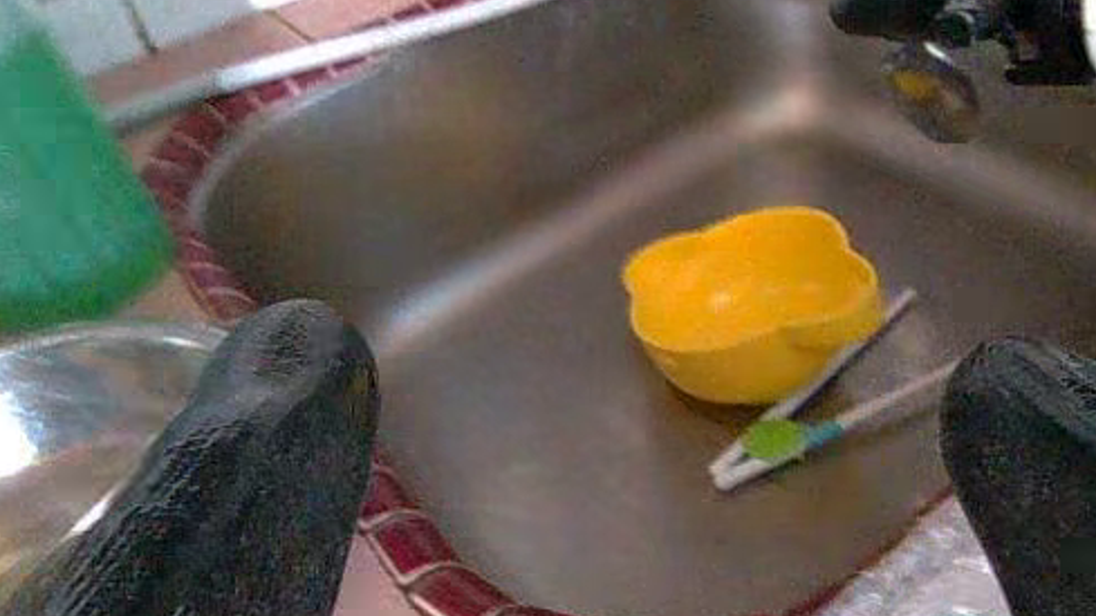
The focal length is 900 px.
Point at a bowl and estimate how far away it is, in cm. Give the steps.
Pixel: (745, 301)
Endpoints: (641, 344), (874, 271)
Size in pixels = sqrt((874 - 641)^2 + (344 - 271)^2) = 244 px
Physical size: about 10.8 cm
Depth = focal length * physical size / size in pixels = 900 * 10.8 / 244 = 39.8 cm
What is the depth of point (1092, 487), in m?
0.074
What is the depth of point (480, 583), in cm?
20.8
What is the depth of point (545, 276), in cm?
49.3
